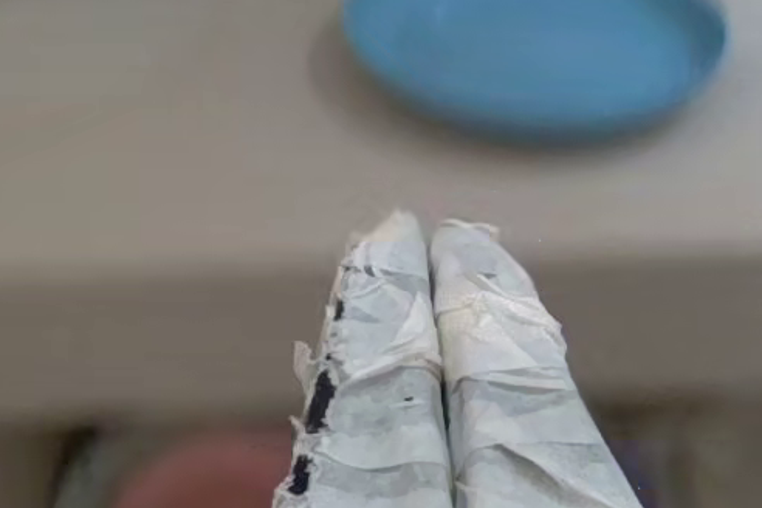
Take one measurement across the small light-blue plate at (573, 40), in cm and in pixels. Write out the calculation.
Actual size ≈ 19.2 cm
Endpoints: (345, 13), (722, 58)
Size in pixels = √((722 - 345)² + (58 - 13)²) = 380 px
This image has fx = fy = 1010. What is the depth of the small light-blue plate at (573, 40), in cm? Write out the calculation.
Distance = focal length · actual size / size in pixels = 1010 · 19.2 / 380 = 51.0 cm
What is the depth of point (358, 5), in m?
0.53
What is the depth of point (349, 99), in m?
0.49
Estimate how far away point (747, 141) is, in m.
0.47
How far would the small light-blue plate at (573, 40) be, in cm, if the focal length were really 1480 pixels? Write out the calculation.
Distance = focal length · actual size / size in pixels = 1480 · 19.2 / 380 = 74.8 cm
